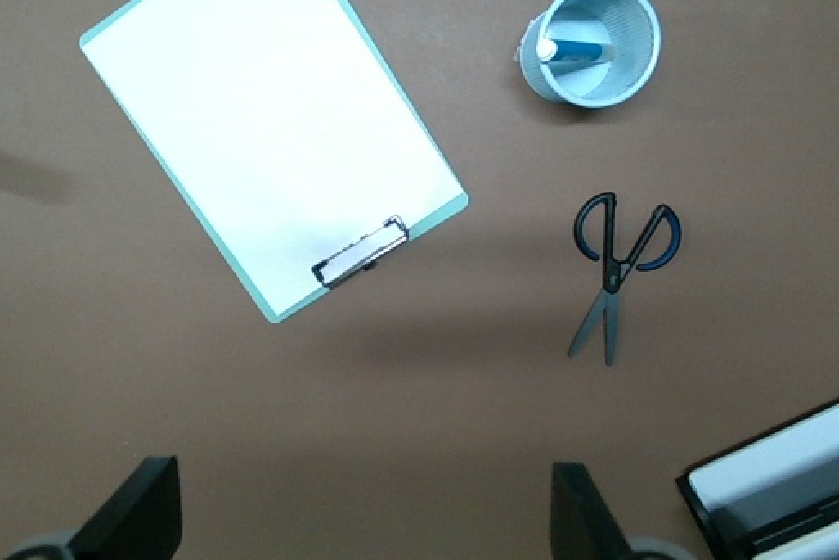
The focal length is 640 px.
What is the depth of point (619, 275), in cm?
58.6
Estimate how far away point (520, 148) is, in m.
0.570
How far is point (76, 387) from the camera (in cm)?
62.0
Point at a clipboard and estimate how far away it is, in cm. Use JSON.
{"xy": [242, 67], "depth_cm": 55.9}
